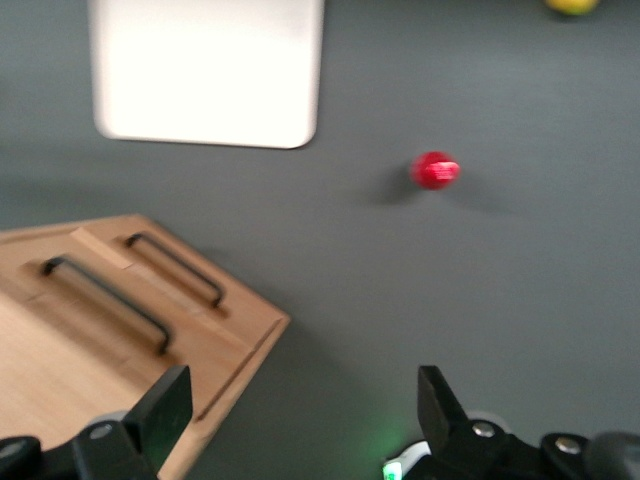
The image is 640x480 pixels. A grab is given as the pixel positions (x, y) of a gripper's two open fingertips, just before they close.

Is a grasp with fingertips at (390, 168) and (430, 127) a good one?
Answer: No

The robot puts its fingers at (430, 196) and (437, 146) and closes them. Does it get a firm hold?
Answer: Yes

